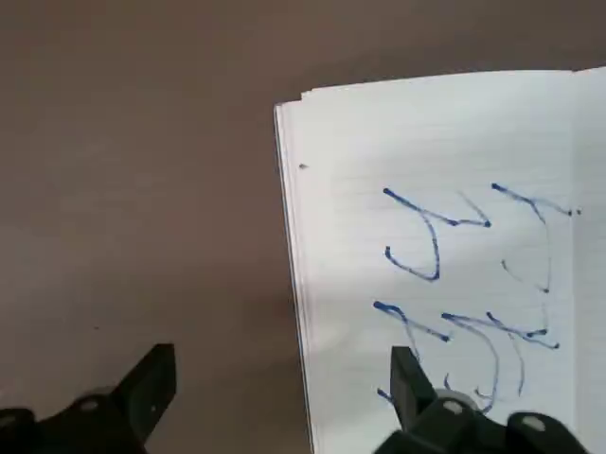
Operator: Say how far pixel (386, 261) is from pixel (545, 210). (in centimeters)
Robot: 8.5
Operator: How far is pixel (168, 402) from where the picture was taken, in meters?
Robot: 0.134
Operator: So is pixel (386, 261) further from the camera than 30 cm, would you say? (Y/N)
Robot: N
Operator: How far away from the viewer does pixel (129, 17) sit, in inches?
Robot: 7.5
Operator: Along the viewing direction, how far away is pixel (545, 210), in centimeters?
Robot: 18.7
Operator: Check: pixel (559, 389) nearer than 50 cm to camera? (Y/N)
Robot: Y
